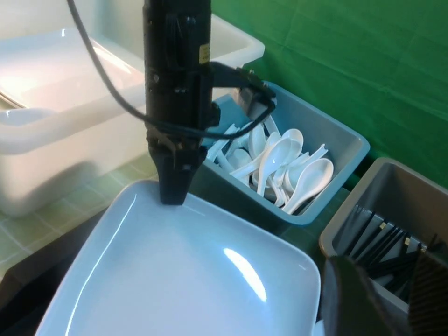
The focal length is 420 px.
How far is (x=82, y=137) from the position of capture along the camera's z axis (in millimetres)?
498

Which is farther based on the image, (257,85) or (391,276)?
(391,276)

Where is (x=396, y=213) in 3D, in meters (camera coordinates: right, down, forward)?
(0.281, 0.074, 0.687)

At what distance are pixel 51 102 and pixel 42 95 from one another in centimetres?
2.8

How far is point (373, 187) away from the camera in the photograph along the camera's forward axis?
0.666 metres

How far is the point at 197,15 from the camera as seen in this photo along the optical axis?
33.2cm

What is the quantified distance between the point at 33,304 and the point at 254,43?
1.697 feet

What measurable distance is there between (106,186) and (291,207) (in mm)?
260

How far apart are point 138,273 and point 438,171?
523 mm

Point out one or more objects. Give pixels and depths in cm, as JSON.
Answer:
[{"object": "teal bin", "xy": [345, 139], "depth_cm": 70.3}]

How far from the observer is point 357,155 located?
2.149ft

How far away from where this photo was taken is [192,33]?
0.334m

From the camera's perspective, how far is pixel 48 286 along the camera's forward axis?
446 millimetres

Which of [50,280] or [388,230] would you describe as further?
[388,230]

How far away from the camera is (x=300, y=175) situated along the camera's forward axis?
616 mm

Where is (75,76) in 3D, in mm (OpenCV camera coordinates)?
(-274, -171, 797)

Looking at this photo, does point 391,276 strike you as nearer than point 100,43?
Yes

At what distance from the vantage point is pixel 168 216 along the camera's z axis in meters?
0.426
